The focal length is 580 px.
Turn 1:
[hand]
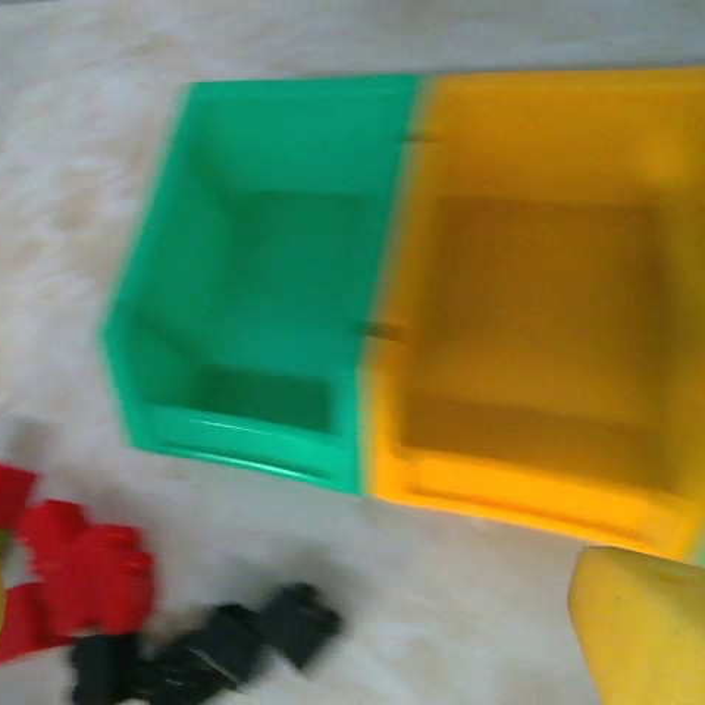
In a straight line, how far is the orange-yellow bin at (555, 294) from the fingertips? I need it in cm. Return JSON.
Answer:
{"estimate_cm": 23.9}
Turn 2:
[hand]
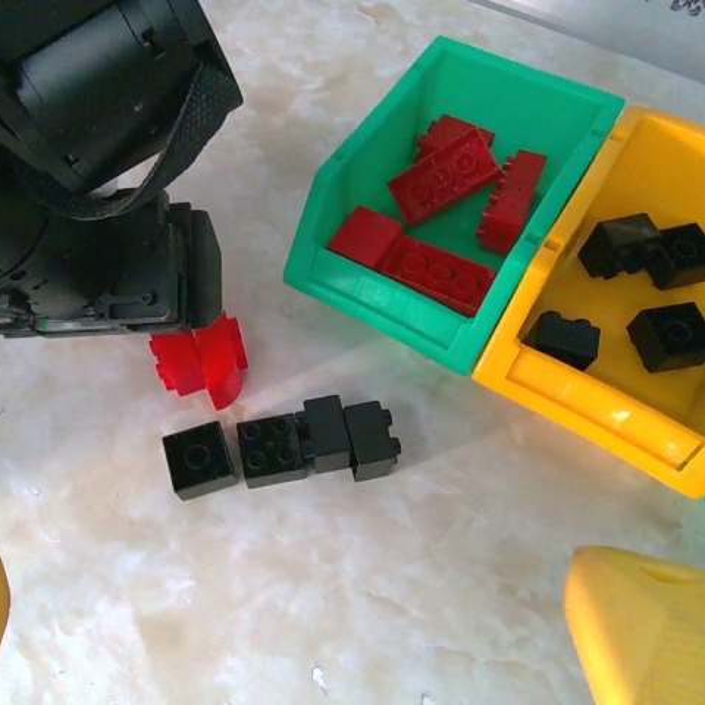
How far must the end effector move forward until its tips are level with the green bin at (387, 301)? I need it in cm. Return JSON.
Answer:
{"estimate_cm": 23.3}
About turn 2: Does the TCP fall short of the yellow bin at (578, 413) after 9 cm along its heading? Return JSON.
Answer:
{"estimate": true}
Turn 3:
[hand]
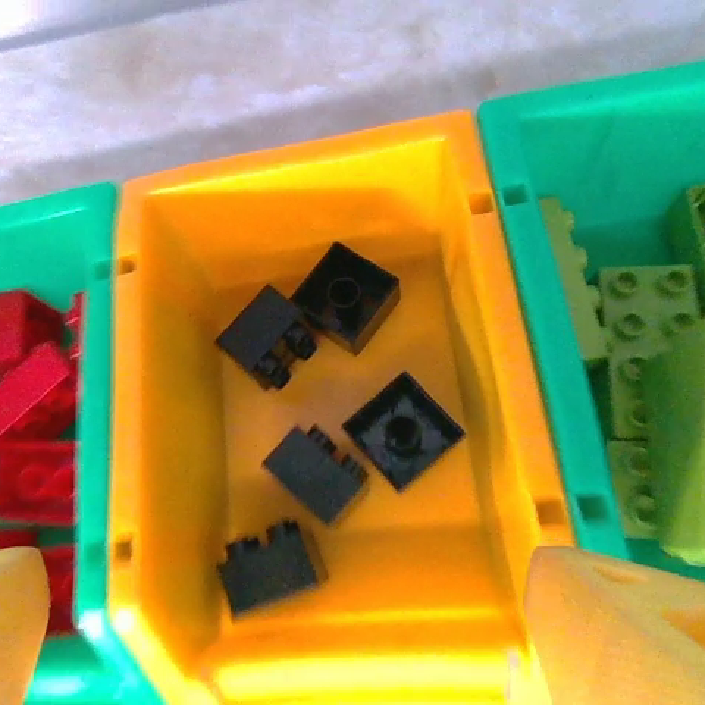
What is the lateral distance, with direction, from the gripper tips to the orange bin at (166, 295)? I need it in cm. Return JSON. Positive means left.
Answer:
{"left_cm": 4.1}
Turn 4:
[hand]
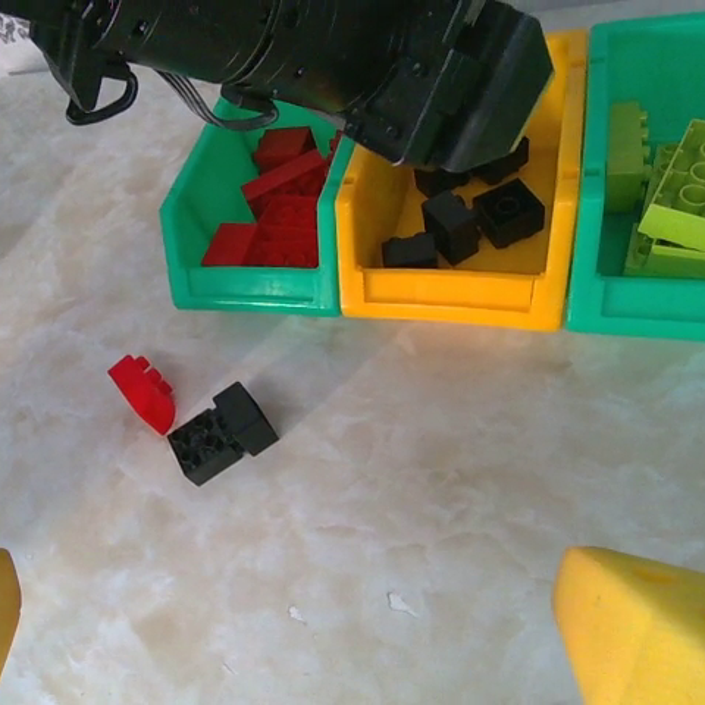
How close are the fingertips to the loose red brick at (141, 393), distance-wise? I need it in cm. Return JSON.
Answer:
{"estimate_cm": 28.2}
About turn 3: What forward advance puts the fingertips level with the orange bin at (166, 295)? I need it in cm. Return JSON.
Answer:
{"estimate_cm": 12.4}
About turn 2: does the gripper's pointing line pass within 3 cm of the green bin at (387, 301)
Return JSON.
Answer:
{"estimate": false}
